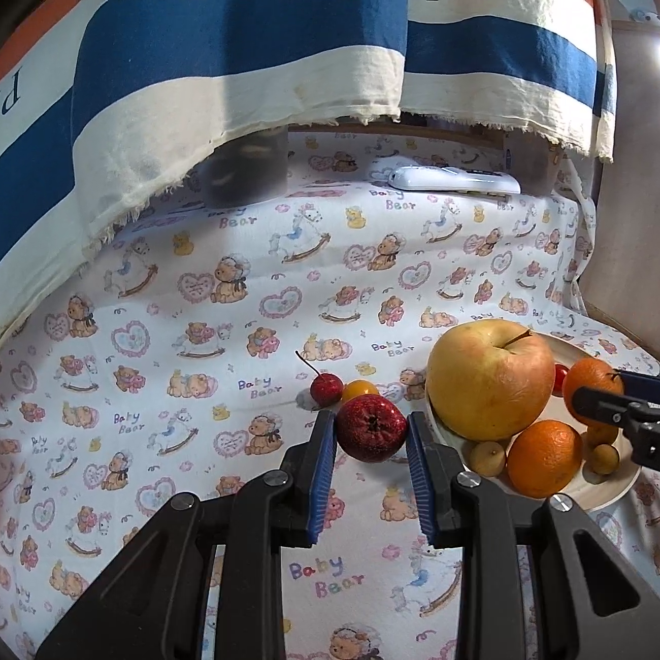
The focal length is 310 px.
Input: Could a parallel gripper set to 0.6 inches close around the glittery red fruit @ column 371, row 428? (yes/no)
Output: no
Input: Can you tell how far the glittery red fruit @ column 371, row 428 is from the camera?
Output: 112 millimeters
